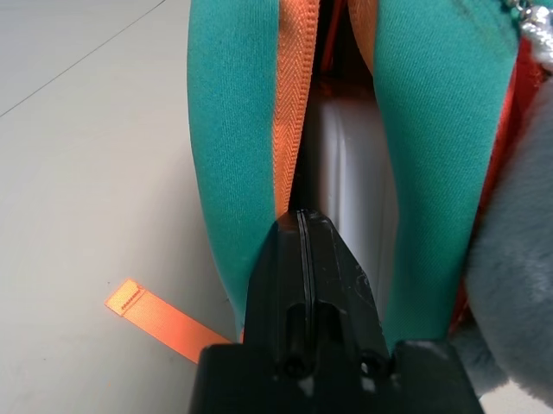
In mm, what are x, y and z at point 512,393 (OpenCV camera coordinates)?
(173, 136, 250)

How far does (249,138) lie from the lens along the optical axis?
3.70 inches

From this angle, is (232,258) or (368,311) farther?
(232,258)

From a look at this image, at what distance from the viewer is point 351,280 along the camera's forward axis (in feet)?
0.280

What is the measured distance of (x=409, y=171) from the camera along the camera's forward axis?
9.5cm

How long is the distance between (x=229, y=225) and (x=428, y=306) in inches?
2.61

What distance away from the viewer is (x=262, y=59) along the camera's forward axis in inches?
3.45

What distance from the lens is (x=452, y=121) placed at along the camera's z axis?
9.0cm

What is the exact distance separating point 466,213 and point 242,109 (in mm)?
67

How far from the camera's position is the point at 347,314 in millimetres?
74

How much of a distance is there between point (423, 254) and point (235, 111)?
6.8cm

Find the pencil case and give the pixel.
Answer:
[350,186]

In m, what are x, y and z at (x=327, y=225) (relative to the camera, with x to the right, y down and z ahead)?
(0.015, 0.005, 0.106)

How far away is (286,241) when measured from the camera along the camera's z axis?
97 mm

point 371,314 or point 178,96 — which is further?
point 178,96

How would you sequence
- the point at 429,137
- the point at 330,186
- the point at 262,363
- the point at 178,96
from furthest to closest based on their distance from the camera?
the point at 178,96, the point at 330,186, the point at 429,137, the point at 262,363

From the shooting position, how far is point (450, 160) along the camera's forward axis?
0.299ft
